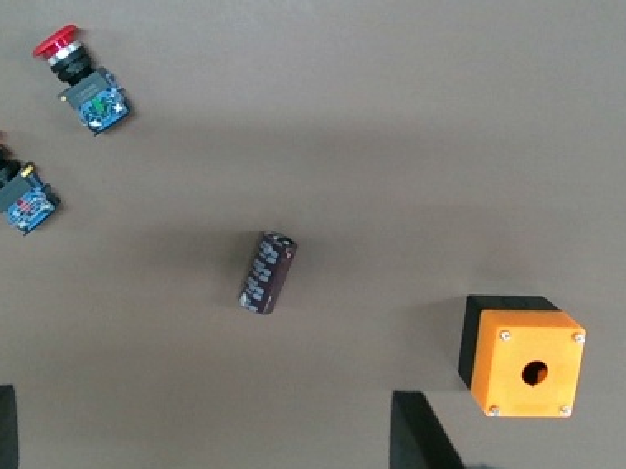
1. tell me up or down in the wrist image to point at the red-capped button seen at (75, 73)
Options: up | down
up
2. tell me up or down in the wrist image to point at the yellow-capped button seen at (0, 172)
Options: down | up
up
3. For alignment with the orange box seen at (524, 359), is a rightward move of the end effector required?
Options: Yes | No
Yes
